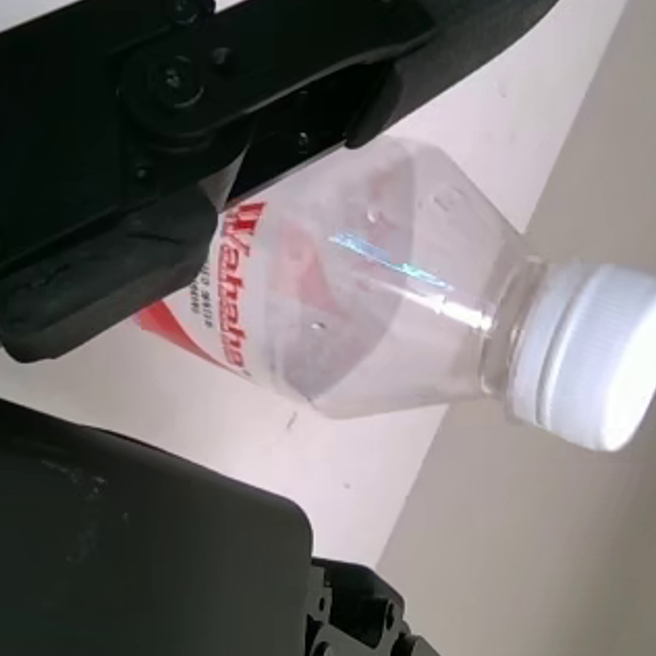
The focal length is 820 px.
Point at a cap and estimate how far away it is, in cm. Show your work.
Position in the image: (598, 329)
Endpoints: (563, 437), (620, 266)
Span in the image = √((620 − 563)² + (437 − 266)²) = 180 px
Actual span ≈ 3.2 cm
Depth = focal length × actual span ÷ span in the image = 820 × 3.2 ÷ 180 = 14.6 cm
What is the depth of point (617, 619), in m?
0.71
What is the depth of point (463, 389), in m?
0.16
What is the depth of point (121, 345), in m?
0.30
